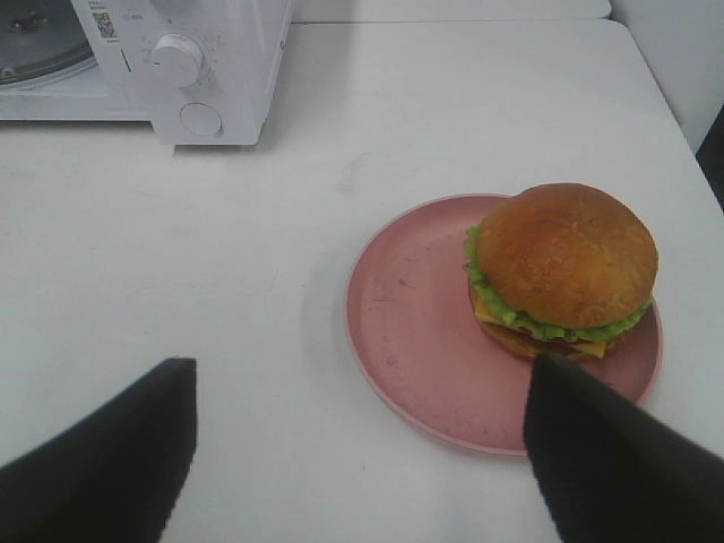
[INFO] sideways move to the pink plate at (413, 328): 4.2 centimeters to the right.
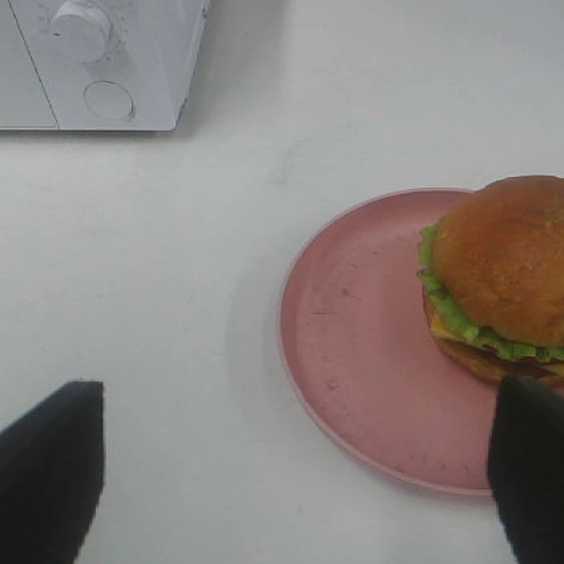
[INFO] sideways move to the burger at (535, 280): 11.9 centimeters to the right.
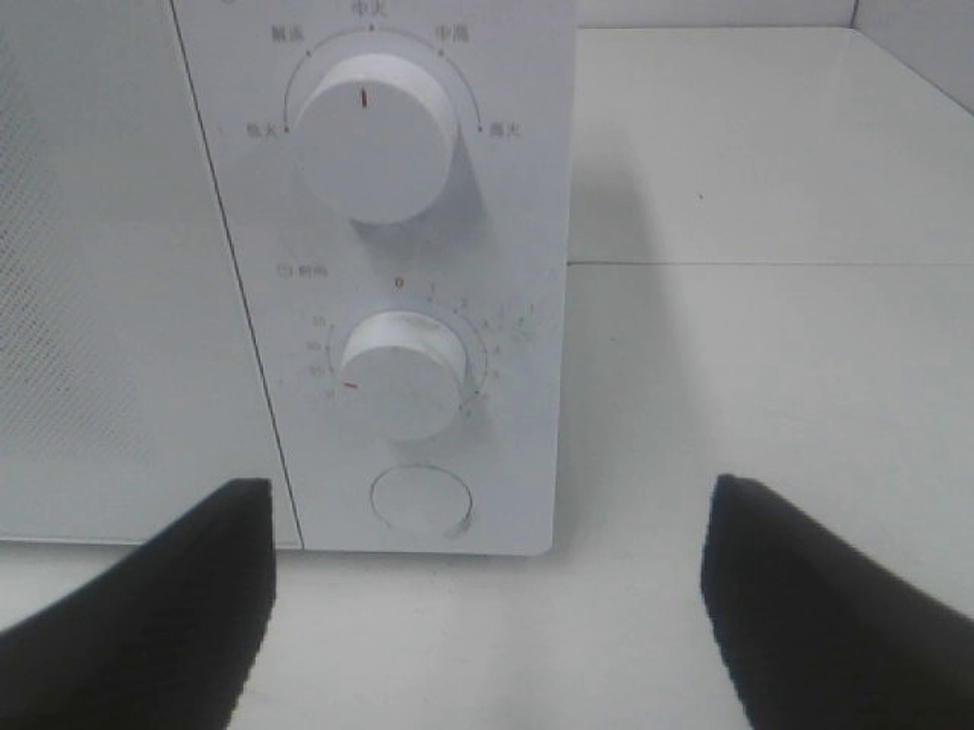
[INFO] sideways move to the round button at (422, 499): 2.0 centimeters to the left.
